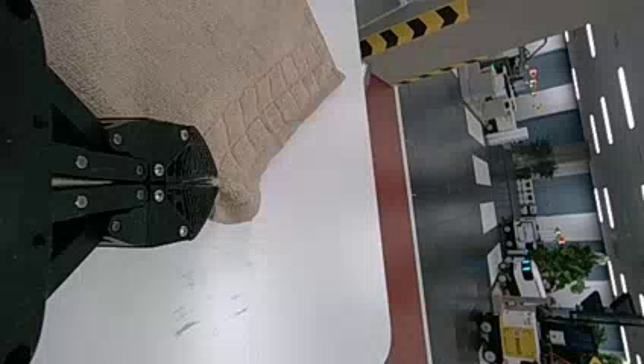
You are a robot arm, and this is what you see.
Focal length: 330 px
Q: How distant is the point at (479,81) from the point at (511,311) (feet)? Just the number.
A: 14
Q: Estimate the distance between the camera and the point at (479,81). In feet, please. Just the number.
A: 21
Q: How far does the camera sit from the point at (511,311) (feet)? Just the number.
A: 15
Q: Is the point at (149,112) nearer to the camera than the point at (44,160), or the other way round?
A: point at (44,160)
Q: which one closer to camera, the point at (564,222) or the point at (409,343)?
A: point at (409,343)
